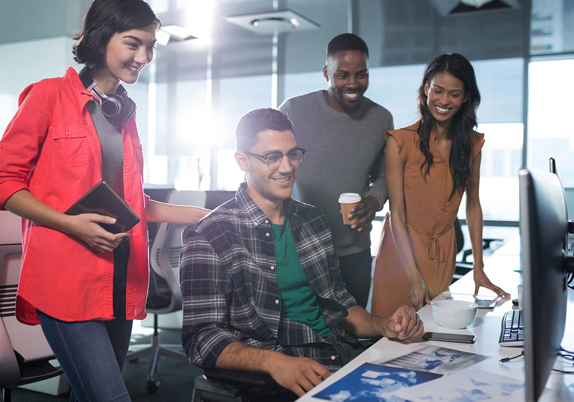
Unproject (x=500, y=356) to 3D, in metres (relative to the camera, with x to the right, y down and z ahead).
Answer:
(0.51, 0.37, 1.18)

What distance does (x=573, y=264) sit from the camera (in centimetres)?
101

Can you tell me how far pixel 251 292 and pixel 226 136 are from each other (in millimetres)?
5818

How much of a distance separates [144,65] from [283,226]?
2.13 ft

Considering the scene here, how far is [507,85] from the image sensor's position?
5297mm

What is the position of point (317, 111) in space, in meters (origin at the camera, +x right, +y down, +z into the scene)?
(0.13, -0.40, 2.18)

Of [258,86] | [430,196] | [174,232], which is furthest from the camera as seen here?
[258,86]

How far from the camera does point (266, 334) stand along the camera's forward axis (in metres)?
1.40

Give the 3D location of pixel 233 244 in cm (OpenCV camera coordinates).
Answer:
(-16, 13, 143)

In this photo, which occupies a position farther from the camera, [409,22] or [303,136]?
[409,22]

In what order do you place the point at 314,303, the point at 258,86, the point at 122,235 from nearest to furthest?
the point at 122,235, the point at 314,303, the point at 258,86

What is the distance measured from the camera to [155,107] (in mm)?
7660

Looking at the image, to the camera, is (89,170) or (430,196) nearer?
(89,170)

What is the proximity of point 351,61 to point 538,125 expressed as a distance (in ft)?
13.0

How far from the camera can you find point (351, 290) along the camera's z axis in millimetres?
1886

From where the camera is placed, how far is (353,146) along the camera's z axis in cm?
215

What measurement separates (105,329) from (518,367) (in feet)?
3.33

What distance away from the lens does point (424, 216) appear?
1.98 metres

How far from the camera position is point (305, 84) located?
645cm

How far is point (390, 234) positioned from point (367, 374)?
3.74 ft

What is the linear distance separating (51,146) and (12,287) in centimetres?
100

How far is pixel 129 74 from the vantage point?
4.39 feet

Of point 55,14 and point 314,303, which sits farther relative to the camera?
point 55,14
